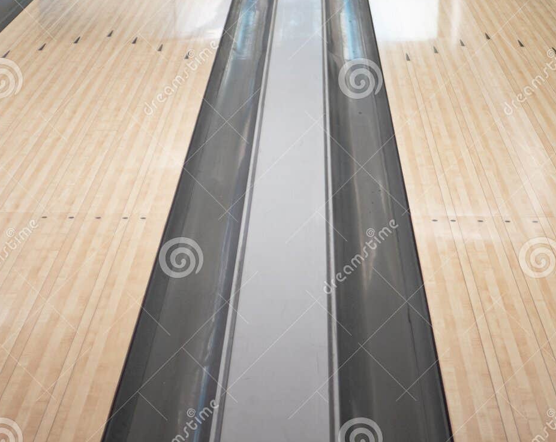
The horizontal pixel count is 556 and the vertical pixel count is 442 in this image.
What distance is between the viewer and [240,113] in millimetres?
2616

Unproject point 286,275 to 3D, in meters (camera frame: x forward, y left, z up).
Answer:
(1.86, -0.02, -0.11)

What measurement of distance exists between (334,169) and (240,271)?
0.54 m

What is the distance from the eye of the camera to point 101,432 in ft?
4.81

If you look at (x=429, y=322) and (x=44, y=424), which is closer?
(x=44, y=424)

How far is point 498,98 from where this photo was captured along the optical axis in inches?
106

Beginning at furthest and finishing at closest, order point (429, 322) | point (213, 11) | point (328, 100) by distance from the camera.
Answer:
point (213, 11) → point (328, 100) → point (429, 322)

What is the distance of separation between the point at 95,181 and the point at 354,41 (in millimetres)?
1296

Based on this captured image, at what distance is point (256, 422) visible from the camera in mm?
1497

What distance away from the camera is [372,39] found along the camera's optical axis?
10.4 ft

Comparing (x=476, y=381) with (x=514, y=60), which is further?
(x=514, y=60)

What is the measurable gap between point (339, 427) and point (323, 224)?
1.98 feet

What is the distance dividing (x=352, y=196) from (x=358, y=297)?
0.42 m

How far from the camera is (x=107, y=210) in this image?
2088mm

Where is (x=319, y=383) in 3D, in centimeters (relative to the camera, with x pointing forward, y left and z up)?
(158, -7, -27)

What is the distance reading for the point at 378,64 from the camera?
2957 millimetres

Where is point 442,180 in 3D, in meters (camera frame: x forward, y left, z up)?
(2.23, -0.39, 0.10)

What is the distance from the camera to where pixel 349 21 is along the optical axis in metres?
3.37

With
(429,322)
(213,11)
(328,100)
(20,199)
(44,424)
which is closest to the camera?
(44,424)

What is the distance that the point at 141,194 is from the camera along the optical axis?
216 cm

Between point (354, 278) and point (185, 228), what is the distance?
0.40 m

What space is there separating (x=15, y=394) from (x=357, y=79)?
166 centimetres
